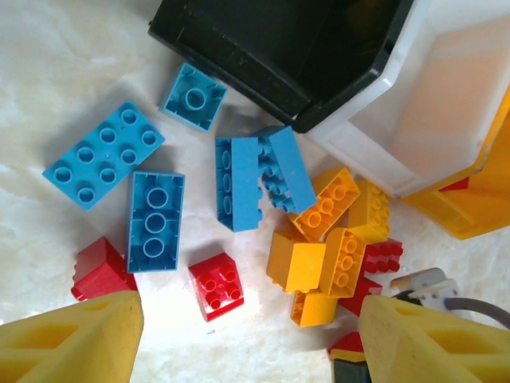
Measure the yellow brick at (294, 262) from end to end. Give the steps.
True span ≈ 4.5 cm
Endpoints: (289, 292), (300, 235)
Span in pixels = sqrt((300 - 289)^2 + (292 - 235)^2) = 58 px
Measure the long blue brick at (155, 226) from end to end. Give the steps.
True span ≈ 6.3 cm
Endpoints: (152, 270), (159, 172)
Span in pixels = sqrt((159 - 152)^2 + (270 - 172)^2) = 98 px
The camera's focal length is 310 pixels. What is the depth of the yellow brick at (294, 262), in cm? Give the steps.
Distance = focal length * true span / span in pixels = 310 * 4.5 / 58 = 24.1 cm
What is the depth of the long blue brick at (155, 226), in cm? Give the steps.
Distance = focal length * true span / span in pixels = 310 * 6.3 / 98 = 19.9 cm
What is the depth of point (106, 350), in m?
0.072
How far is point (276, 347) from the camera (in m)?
0.289
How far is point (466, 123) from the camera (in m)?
0.250
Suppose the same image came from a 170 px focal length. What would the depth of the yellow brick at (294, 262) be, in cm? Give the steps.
Distance = focal length * true span / span in pixels = 170 * 4.5 / 58 = 13.2 cm
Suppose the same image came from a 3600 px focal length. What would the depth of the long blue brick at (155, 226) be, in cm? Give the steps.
Distance = focal length * true span / span in pixels = 3600 * 6.3 / 98 = 231.4 cm
